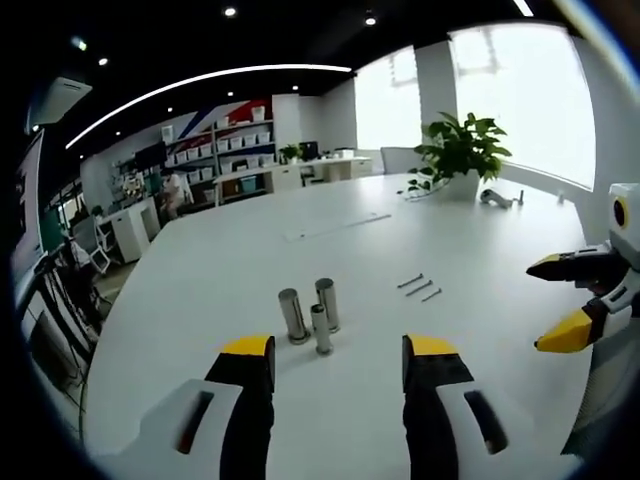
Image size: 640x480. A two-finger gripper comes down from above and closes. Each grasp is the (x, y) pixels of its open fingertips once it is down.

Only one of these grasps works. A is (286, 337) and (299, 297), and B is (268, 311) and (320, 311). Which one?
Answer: A

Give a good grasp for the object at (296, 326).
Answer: [[285, 331], [300, 301]]

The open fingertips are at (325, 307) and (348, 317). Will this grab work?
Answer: No

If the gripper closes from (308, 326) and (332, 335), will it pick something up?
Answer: Yes

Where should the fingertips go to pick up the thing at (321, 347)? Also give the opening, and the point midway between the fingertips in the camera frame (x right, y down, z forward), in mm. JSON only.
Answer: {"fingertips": [[312, 342], [329, 319]], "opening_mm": 34, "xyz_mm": [-11, 83, 193]}

